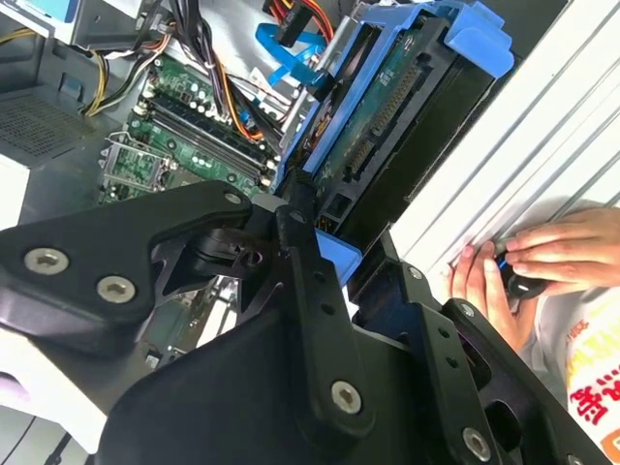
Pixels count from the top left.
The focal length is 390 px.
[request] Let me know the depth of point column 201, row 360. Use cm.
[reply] 6.5 cm
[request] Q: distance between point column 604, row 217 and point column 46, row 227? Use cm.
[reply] 51.1 cm
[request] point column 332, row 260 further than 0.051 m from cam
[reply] yes
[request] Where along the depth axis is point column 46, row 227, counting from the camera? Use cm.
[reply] 7.0 cm
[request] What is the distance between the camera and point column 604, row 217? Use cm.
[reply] 41.8 cm
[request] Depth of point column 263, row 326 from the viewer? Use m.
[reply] 0.078 m
